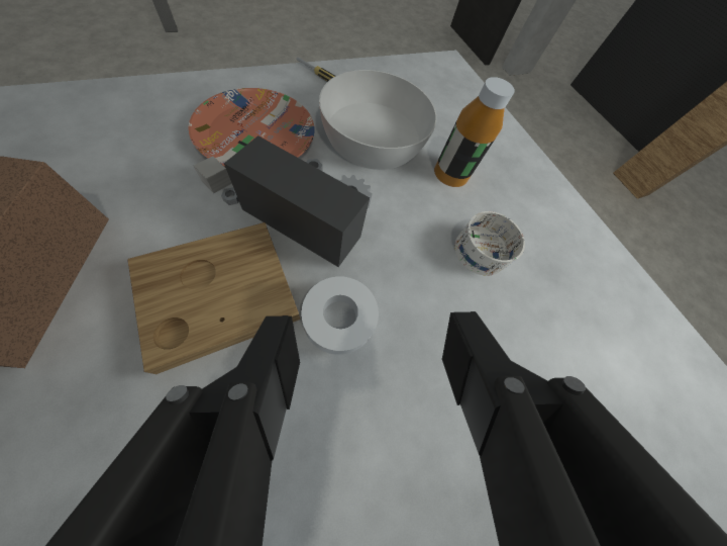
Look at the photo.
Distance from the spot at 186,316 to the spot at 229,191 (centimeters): 14.6cm
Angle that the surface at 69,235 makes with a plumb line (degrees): 0 degrees
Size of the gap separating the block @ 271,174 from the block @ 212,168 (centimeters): 3.3cm
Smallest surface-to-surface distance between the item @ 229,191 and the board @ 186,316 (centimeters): 4.6cm
